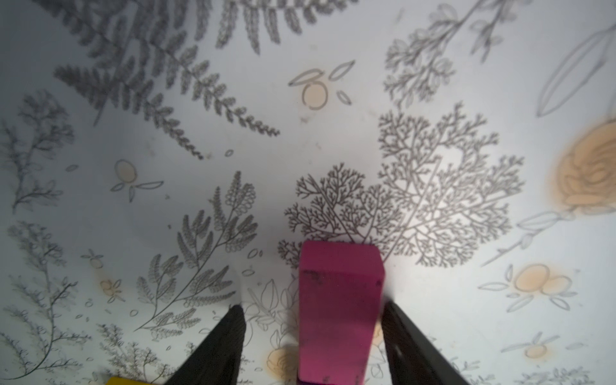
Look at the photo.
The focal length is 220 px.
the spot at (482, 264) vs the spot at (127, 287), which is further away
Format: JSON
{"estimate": "spot at (127, 287)"}
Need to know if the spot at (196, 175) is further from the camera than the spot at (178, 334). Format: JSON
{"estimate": false}
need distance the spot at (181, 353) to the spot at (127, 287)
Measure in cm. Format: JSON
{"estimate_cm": 5}
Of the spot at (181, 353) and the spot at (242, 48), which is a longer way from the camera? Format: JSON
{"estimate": "spot at (181, 353)"}
